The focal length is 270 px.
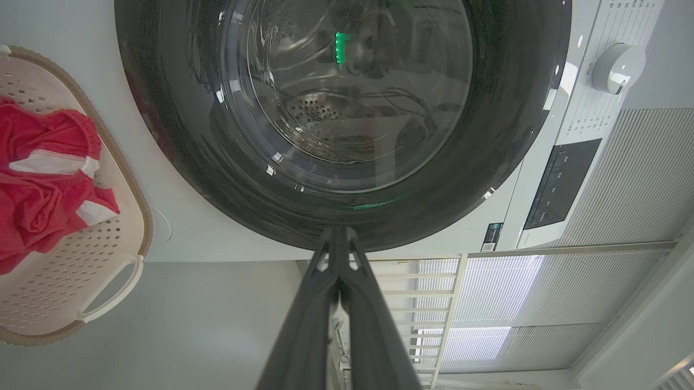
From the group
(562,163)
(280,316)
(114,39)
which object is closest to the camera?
(114,39)

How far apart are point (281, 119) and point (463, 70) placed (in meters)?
0.253

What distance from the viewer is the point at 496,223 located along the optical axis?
0.448m

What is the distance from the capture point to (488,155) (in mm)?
343

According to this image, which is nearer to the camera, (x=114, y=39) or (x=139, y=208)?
(x=114, y=39)

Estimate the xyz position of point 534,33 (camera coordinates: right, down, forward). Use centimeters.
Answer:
(19.2, -18.3, 26.4)

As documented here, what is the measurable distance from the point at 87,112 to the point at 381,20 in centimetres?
40.2

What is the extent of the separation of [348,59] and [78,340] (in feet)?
2.081

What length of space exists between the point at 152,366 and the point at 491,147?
805mm

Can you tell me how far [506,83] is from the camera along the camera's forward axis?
299 millimetres

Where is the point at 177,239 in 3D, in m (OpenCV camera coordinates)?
(-0.326, 0.058, 0.490)

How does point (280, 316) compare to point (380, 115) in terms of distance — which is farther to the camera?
point (280, 316)

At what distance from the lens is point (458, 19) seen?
11.39 inches

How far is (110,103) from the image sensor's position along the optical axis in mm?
344

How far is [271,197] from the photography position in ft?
1.289

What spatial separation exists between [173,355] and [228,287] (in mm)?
296

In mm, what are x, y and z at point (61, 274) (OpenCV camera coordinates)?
(-418, 96, 357)

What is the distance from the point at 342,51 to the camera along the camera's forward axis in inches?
13.52

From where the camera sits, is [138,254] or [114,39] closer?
[114,39]

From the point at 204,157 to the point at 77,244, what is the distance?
0.894 feet

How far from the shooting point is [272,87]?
36.9 centimetres

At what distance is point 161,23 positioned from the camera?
26.6 centimetres

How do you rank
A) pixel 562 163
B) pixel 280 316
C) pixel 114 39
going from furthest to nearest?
pixel 280 316 > pixel 562 163 > pixel 114 39
